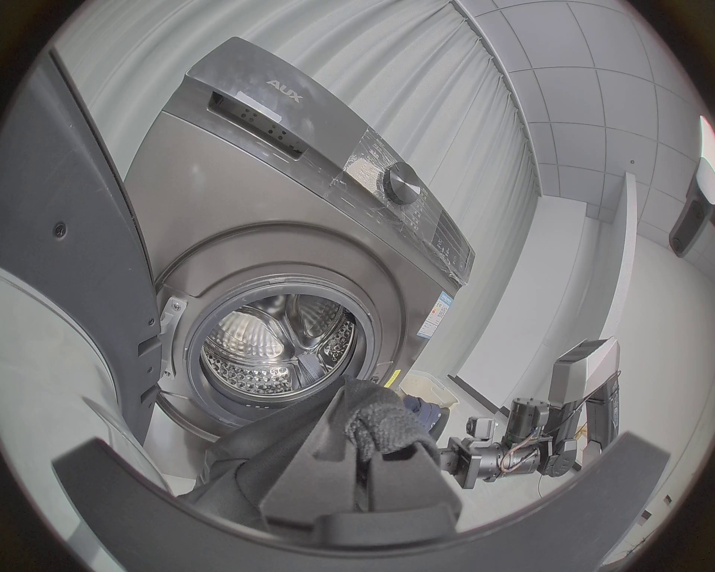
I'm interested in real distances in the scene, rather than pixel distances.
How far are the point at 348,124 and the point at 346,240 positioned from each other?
0.149m

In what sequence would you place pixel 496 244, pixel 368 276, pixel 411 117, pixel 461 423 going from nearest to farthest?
1. pixel 368 276
2. pixel 411 117
3. pixel 461 423
4. pixel 496 244

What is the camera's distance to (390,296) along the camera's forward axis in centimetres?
33.3

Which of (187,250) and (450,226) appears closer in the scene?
(187,250)

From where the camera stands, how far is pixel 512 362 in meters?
1.736

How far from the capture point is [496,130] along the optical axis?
1.064 metres

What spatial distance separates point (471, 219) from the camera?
119.2 centimetres

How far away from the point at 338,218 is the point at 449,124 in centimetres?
118.7

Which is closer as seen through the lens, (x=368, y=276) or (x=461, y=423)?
(x=368, y=276)

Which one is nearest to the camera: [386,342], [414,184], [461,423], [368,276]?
[414,184]

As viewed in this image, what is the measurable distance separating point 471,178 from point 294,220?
134.9 centimetres

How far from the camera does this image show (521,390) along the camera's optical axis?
5.292 feet

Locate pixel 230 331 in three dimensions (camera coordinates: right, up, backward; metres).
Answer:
(-0.356, -0.131, -0.476)

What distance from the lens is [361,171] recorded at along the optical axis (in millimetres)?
214

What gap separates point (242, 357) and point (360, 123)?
1.932ft

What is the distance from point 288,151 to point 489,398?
2689 mm

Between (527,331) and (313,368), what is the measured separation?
2387mm

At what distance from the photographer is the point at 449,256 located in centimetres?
35.1

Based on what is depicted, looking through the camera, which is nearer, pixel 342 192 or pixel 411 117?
pixel 342 192

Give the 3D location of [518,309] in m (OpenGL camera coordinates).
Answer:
(1.886, -0.279, -1.850)

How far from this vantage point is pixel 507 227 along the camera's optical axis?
155.0cm

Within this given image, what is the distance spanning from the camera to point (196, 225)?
6.39 inches

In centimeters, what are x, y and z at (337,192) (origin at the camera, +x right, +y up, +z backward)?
(-2.3, 11.1, -21.7)
